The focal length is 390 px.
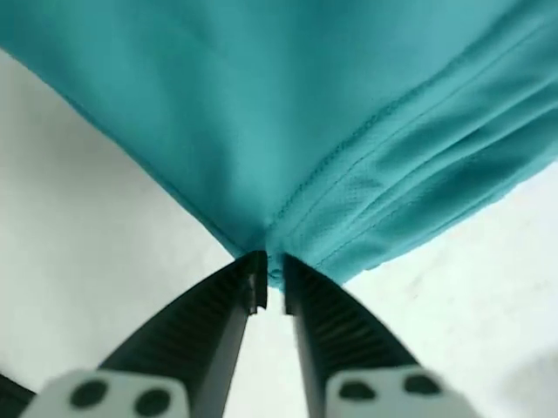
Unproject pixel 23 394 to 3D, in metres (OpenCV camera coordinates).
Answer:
(-0.159, 0.111, 0.235)

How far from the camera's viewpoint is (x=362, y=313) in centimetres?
9.9

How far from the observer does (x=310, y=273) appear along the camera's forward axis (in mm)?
118

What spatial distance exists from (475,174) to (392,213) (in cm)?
3.3

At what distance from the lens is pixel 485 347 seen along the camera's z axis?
0.650 ft

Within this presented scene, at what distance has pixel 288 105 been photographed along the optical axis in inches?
5.39

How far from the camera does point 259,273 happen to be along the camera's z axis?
0.123m

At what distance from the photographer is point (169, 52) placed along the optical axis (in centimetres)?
12.8

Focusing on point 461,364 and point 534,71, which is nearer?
point 534,71

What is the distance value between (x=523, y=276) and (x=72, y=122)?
196mm

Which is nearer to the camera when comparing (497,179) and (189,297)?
(189,297)

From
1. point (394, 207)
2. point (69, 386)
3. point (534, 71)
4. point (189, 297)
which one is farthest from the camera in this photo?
point (394, 207)

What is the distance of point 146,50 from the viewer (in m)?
0.128

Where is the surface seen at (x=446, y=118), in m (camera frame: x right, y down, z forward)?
(0.055, -0.031, 0.137)

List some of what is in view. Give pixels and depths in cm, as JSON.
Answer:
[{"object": "teal shirt", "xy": [287, 105], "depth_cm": 13.7}]

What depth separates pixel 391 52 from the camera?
0.416 ft

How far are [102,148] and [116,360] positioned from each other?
0.097m

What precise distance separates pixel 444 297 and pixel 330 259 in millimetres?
60
